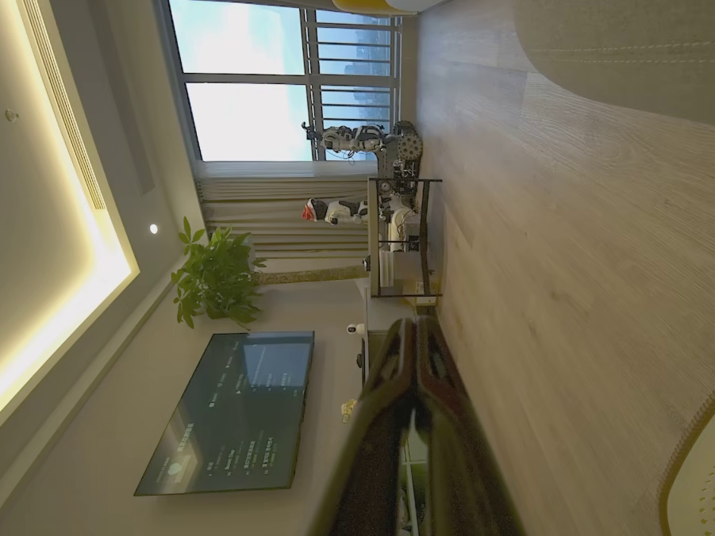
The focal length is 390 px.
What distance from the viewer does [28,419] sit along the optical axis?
2583 mm

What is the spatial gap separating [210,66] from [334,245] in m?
1.938

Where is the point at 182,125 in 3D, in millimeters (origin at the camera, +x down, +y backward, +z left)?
(-1277, -3790, 1549)

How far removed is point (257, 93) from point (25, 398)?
2.873 metres

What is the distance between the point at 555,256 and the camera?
0.980 m

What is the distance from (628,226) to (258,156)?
12.675ft

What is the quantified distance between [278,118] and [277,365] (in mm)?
2374

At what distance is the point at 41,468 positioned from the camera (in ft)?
8.108

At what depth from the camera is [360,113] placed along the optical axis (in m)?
3.874

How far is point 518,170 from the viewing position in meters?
1.213

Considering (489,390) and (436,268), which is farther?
(436,268)

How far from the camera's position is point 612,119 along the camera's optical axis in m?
0.720

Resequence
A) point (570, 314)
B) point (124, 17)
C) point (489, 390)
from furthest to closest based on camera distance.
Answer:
point (124, 17) > point (489, 390) > point (570, 314)

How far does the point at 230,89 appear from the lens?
3.794 m

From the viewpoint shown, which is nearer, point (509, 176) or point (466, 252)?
point (509, 176)

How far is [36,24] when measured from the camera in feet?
8.556

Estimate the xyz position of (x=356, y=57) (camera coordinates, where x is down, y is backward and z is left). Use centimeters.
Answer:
(-190.8, -362.4, 0.1)

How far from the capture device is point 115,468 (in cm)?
240.3

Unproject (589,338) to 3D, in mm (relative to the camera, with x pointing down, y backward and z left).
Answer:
(161, -838, -522)

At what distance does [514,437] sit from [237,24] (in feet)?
12.383

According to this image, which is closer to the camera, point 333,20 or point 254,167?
point 333,20

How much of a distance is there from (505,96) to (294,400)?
2.058 m

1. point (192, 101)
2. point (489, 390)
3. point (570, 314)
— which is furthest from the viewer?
point (192, 101)
